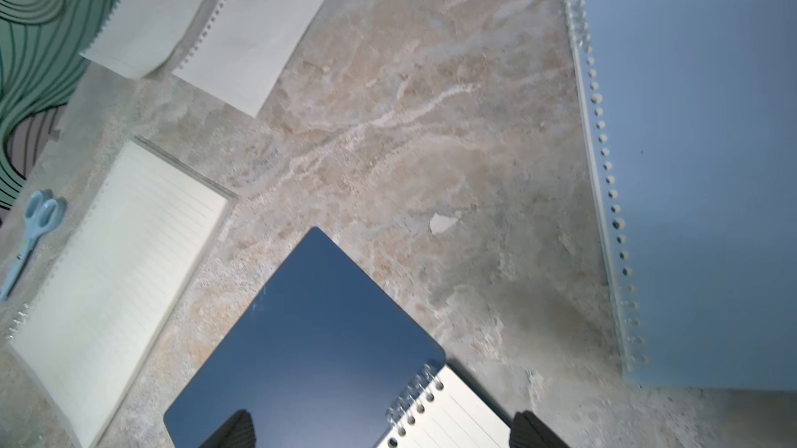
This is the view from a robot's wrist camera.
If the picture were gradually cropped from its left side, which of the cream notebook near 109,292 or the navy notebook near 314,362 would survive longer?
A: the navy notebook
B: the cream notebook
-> A
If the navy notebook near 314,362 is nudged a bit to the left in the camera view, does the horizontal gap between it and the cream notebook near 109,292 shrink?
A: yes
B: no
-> A
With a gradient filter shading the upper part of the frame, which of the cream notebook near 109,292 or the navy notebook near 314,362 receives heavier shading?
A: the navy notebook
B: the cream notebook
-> B
